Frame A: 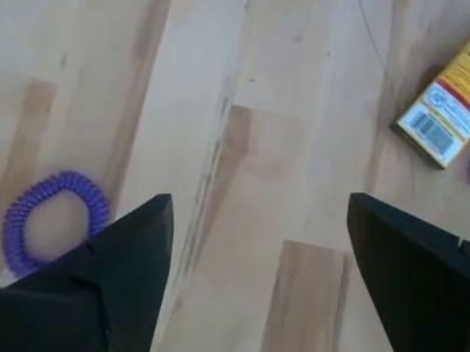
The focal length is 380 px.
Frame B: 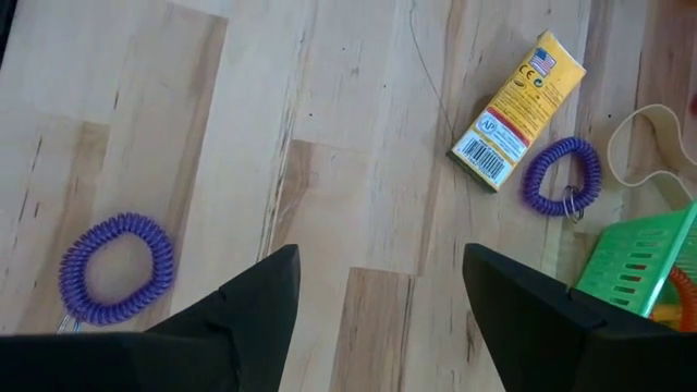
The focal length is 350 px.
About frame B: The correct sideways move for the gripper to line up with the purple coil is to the left.
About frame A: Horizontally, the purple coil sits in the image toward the left.
